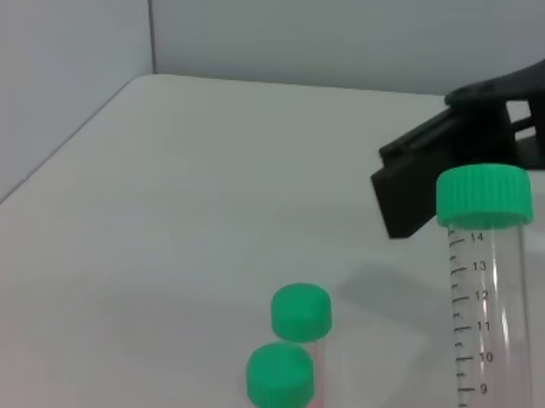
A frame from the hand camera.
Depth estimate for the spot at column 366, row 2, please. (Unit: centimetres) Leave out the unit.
75.3

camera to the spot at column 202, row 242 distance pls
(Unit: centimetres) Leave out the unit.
54.8

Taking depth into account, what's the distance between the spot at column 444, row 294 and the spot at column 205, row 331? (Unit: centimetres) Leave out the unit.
13.9

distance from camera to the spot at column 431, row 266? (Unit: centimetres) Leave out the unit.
52.6

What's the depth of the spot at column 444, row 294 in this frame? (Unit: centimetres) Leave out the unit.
50.3

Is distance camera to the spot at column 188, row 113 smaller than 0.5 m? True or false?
false

